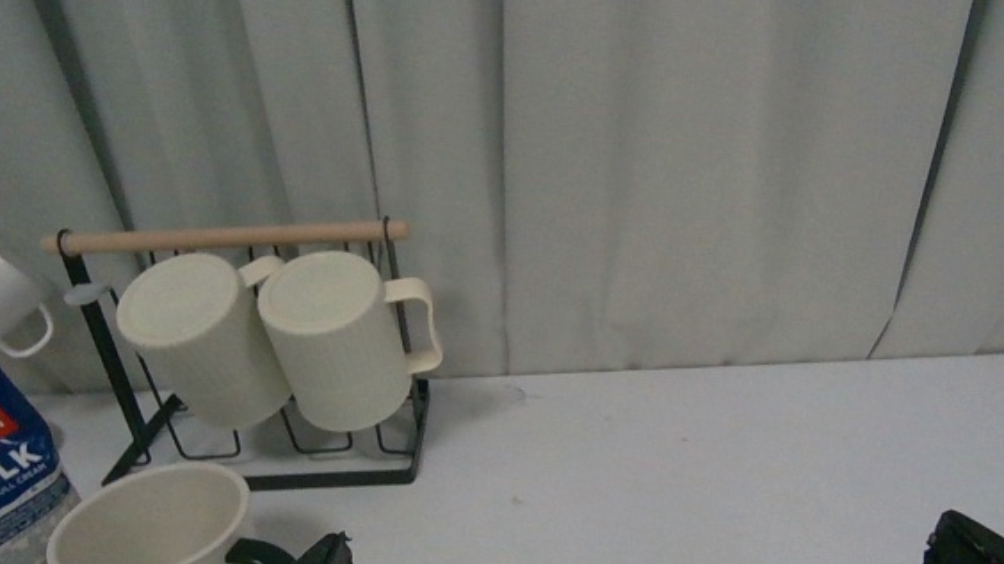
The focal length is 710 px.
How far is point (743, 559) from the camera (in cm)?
45.2
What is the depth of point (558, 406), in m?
0.610
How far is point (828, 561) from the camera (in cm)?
44.9
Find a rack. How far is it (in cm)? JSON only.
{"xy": [399, 459], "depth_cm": 54.2}
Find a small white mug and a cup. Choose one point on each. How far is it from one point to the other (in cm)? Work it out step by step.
Small white mug: at (324, 306), depth ~ 42.4 cm
Cup: at (186, 315), depth ~ 41.9 cm
Offset across the image ~ 8.2 cm
Depth offset = 42.4 - 41.9 = 0.5 cm
Total distance = sqrt(offset across the image**2 + depth offset**2) = sqrt(8.2**2 + 0.5**2) = 8.2 cm
